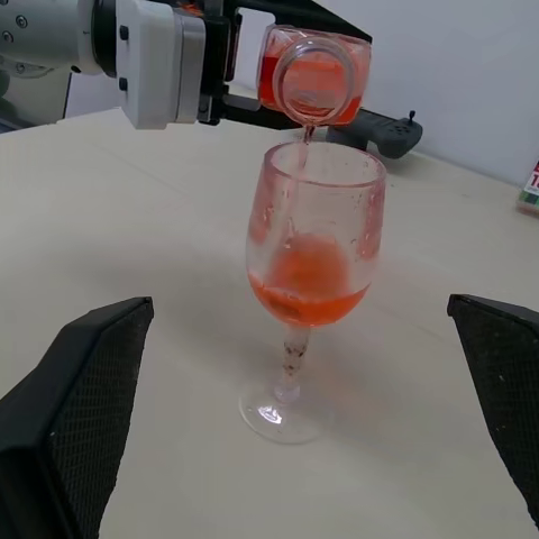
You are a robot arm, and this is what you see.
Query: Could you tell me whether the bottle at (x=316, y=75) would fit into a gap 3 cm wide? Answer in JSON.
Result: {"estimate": false}
